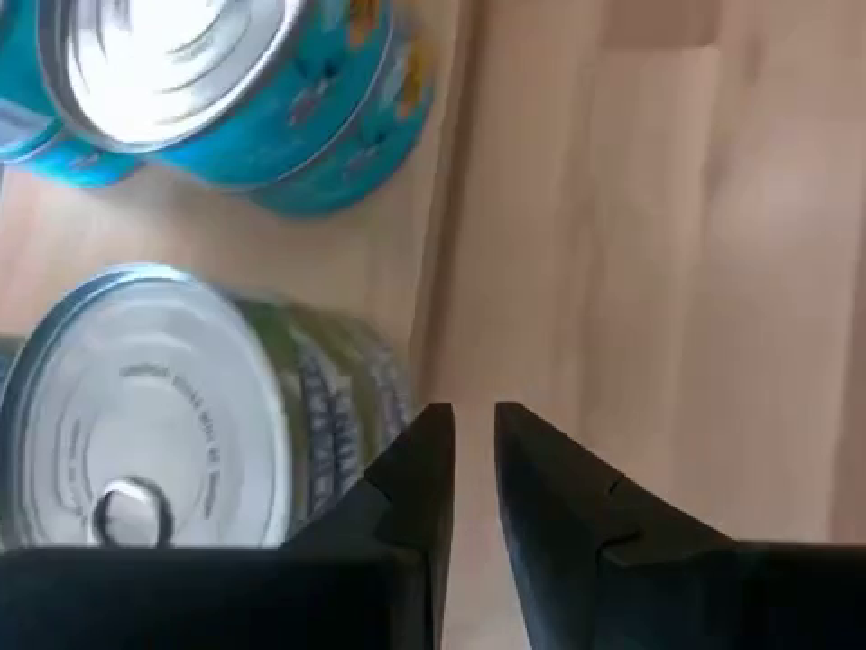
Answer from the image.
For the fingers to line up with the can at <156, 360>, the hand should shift 6.8 cm to the left.
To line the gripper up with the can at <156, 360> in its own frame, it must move 0.7 cm up.
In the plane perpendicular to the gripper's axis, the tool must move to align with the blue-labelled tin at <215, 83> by 5.4 cm to the left and 6.2 cm up.
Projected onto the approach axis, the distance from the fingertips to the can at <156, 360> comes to 1.8 cm.
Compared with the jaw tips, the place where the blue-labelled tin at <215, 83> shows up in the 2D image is higher.
